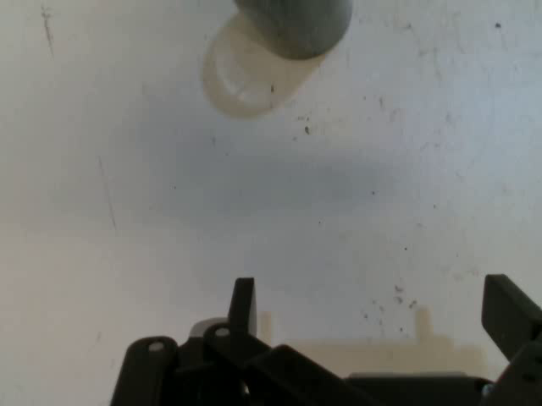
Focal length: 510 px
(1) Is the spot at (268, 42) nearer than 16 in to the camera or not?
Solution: yes
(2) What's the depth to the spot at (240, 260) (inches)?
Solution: 13.6 in
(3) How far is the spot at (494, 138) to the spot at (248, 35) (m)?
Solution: 0.172 m
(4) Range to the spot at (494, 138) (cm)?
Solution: 30.6 cm
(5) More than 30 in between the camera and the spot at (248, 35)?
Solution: no
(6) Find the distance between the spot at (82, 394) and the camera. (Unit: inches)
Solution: 14.7 in
